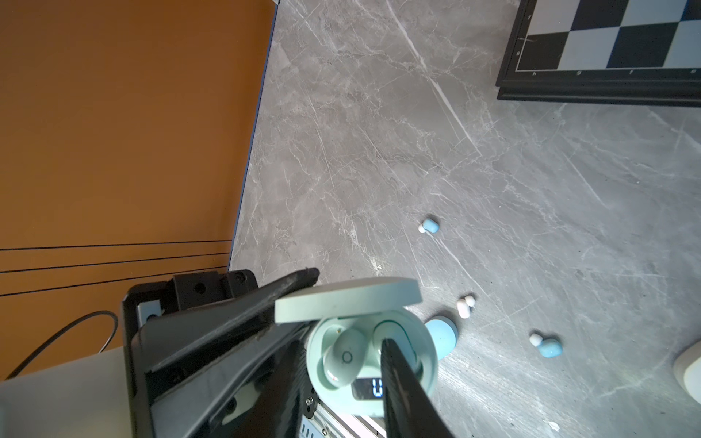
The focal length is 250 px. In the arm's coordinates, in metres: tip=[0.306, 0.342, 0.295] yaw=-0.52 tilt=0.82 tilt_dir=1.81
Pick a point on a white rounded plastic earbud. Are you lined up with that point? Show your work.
White rounded plastic earbud: at (344, 356)
Going straight down, the gripper lands at: (357, 340)
Offset right in the picture ~ -0.005 m
Offset up in the picture ~ -0.006 m
Picture right, in the arm's axes = (cos(yaw), sin(yaw)) = (cos(-0.52), sin(-0.52)) = (0.868, -0.497)
Picture up, in the arm's axes = (-sin(yaw), cos(yaw)) = (0.497, 0.868)
Move = offset right * picture right + offset up * picture up = -0.005 * (0.868, -0.497) + (-0.006) * (0.497, 0.868) = (-0.007, -0.003) m
Target = tip + move = (0.306, 0.342) + (-0.007, -0.003) = (0.299, 0.339) m
Distance to move = sqrt((-0.007)**2 + (-0.003)**2) = 0.008 m
Lined up (within 0.02 m)? 0.008 < 0.02, so yes
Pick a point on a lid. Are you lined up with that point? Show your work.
Lid: at (363, 295)
Going straight down, the gripper lands at: (357, 340)
Offset right in the picture ~ 0.017 m
Offset up in the picture ~ 0.023 m
Picture right, in the arm's axes = (cos(yaw), sin(yaw)) = (cos(-0.52), sin(-0.52)) = (0.868, -0.497)
Picture up, in the arm's axes = (-sin(yaw), cos(yaw)) = (0.497, 0.868)
Move = offset right * picture right + offset up * picture up = 0.017 * (0.868, -0.497) + 0.023 * (0.497, 0.868) = (0.026, 0.012) m
Target = tip + move = (0.306, 0.342) + (0.026, 0.012) = (0.332, 0.354) m
Distance to move = sqrt(0.026**2 + 0.012**2) = 0.029 m
Lined up (within 0.02 m)? 0.029 >= 0.02, so no
